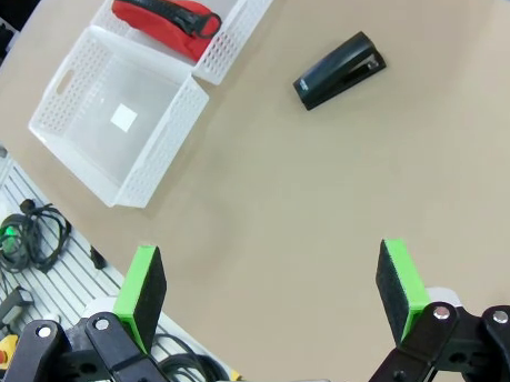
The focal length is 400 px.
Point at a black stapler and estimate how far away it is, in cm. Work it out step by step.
Position in the image: (357, 60)
Edge pixels: (298, 93), (375, 48)
Size in pixels = √((375 - 298)² + (93 - 48)²) = 89 px
Physical size ≈ 11.0 cm
Depth = focal length · physical size / size in pixels = 400 · 11.0 / 89 = 49.4 cm
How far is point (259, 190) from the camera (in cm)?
51.6
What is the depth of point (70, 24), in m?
0.828
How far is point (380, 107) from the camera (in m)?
0.489
